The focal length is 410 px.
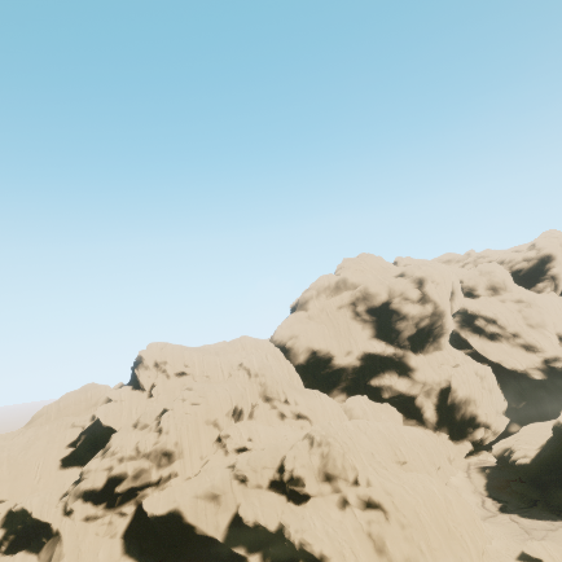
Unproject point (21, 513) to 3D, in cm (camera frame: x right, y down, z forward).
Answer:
(-3138, 2855, 4569)

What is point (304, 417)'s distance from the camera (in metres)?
58.6

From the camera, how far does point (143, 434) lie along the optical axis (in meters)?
50.3

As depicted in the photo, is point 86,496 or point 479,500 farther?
point 479,500

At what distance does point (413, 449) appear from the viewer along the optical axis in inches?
2019

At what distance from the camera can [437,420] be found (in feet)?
245

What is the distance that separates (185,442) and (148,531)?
34.3ft

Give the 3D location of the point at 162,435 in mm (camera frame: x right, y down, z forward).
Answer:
(-14591, 19619, 48304)

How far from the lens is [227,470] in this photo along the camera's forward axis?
142 feet

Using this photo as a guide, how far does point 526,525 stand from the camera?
47.2m

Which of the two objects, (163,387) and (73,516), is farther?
(163,387)

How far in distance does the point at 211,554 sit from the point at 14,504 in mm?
27872

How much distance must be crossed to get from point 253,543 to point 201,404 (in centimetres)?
2013

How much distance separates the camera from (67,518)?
44123 millimetres

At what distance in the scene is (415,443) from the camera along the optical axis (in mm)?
54826

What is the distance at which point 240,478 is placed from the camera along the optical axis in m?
42.1

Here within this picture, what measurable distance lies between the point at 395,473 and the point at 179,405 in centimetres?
2827

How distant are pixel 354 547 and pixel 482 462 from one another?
54.0 metres

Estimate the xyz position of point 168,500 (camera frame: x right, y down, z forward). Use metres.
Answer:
(-12.33, 24.60, 42.21)

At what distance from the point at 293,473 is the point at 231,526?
801cm

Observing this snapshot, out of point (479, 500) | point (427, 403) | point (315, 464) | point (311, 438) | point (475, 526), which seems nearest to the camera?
point (475, 526)

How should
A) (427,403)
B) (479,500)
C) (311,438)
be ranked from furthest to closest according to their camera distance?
(427,403) > (479,500) > (311,438)

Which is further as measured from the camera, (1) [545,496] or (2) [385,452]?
(1) [545,496]
